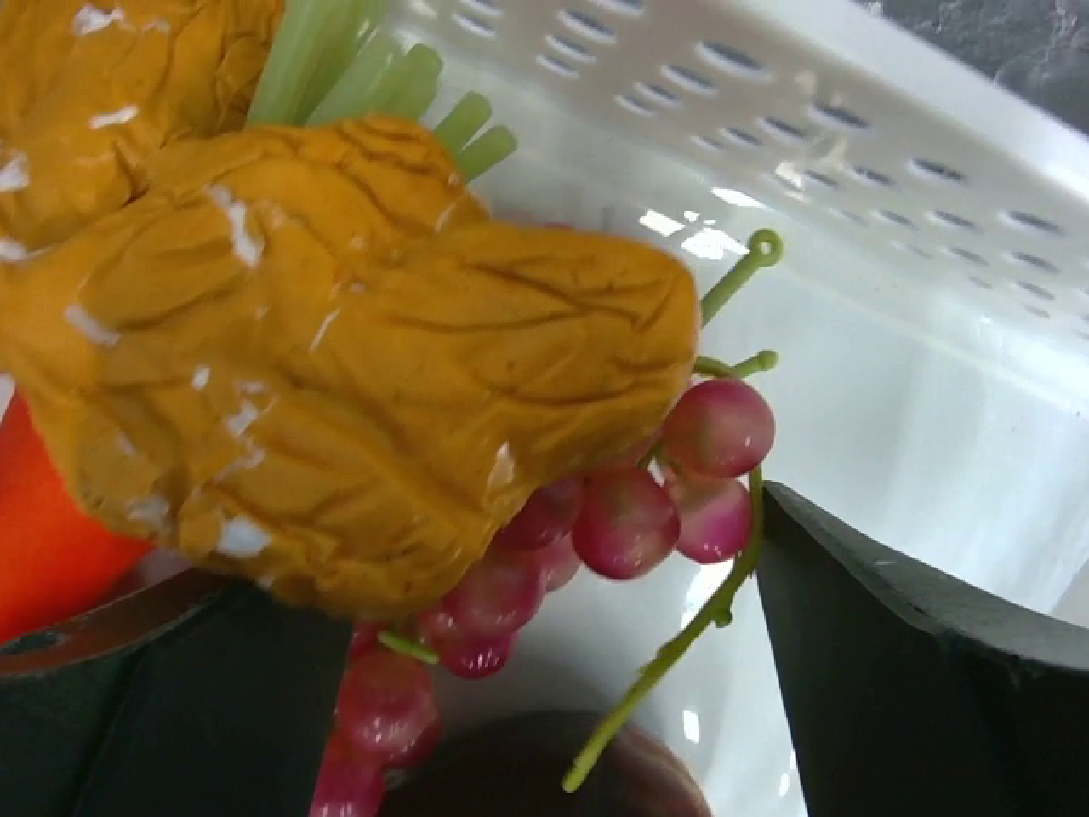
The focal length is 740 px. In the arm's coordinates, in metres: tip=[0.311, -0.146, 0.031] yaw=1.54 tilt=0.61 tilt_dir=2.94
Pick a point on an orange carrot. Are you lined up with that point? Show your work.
Orange carrot: at (29, 562)
Spot straight below the gripper: (560, 502)
Error right in the image ≈ -0.097 m
Error up in the image ≈ -0.004 m
Image right, in the arm's axes = (cos(yaw), sin(yaw)) = (cos(1.54), sin(1.54)) = (0.031, 1.000)
Image up, in the arm's axes = (-sin(yaw), cos(yaw)) = (-1.000, 0.031)
Move = error right * image right + error up * image up = -0.097 * (0.031, 1.000) + (-0.004) * (-1.000, 0.031) = (0.001, -0.097) m
Target = tip + move = (0.311, -0.146) + (0.001, -0.097) = (0.312, -0.243) m
Distance to move = sqrt(0.001^2 + (-0.097)^2) = 0.097 m
Lined up (within 0.02 m)? 0.097 >= 0.02, so no
